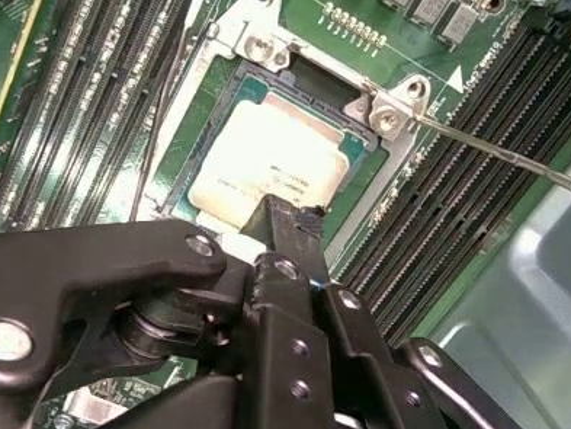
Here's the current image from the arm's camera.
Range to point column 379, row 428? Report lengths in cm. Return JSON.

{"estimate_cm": 8.9}

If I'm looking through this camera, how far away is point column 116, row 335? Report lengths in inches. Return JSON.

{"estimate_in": 4.1}

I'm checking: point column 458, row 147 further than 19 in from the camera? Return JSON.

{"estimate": false}

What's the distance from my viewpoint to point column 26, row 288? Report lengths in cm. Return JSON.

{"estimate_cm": 7.5}

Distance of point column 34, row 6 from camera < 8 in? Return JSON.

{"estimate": true}

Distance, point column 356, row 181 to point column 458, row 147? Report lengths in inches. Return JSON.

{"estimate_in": 1.4}

